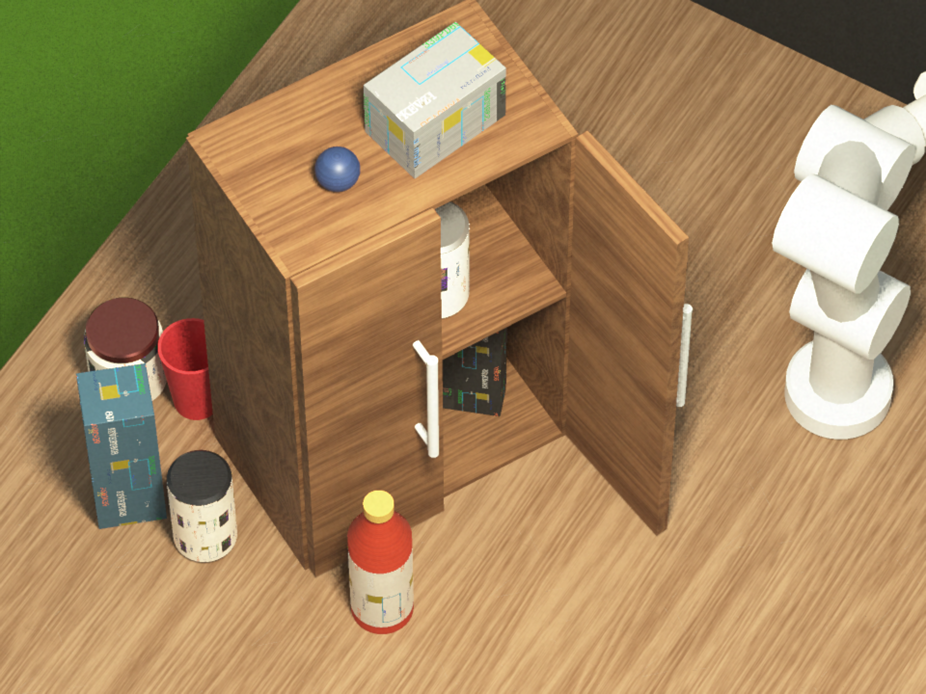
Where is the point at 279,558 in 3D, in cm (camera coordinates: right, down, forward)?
(-19.0, 21.8, 434.7)

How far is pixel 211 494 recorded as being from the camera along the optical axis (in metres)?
4.247

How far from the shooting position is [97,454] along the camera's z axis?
4.246m

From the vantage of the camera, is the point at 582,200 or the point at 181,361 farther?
the point at 181,361

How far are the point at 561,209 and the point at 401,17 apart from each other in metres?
0.695

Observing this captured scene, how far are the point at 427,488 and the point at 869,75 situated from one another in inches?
29.25

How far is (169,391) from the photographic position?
14.631ft

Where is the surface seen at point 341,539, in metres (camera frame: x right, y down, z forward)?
(-0.124, 0.196, 4.301)

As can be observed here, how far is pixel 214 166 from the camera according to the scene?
3961mm

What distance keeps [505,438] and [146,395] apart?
16.43 inches

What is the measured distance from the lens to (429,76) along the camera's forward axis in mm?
3924

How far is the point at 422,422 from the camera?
4.209 meters

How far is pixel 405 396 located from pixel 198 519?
10.74 inches

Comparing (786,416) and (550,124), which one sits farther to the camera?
(786,416)

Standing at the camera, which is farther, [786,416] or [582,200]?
[786,416]

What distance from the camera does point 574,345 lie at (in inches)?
168.04

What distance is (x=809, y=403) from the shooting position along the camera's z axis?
14.463 ft

